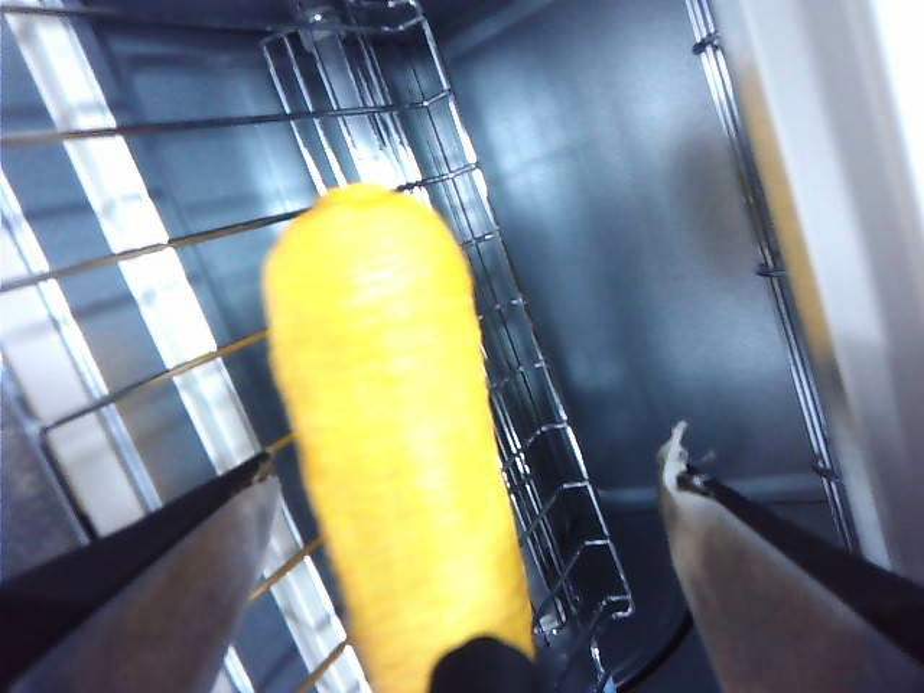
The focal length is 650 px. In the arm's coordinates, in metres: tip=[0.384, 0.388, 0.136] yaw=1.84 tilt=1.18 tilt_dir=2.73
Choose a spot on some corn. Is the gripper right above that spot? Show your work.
Corn: pixel (390, 462)
Spot straight below the gripper: (472, 470)
Offset right in the picture: about -0.024 m
Offset up in the picture: about -0.004 m
Picture right, in the arm's axes = (cos(yaw), sin(yaw)) = (cos(1.84), sin(1.84)) = (-0.266, 0.964)
Picture up, in the arm's axes = (-sin(yaw), cos(yaw)) = (-0.964, -0.266)
Move = offset right * picture right + offset up * picture up = -0.024 * (-0.266, 0.964) + (-0.004) * (-0.964, -0.266) = (0.010, -0.022) m
Target = tip + move = (0.384, 0.388) + (0.010, -0.022) = (0.394, 0.366) m
Length of the move = sqrt(0.010^2 + (-0.022)^2) = 0.024 m
Lined up (within 0.02 m)? 0.024 >= 0.02, so no
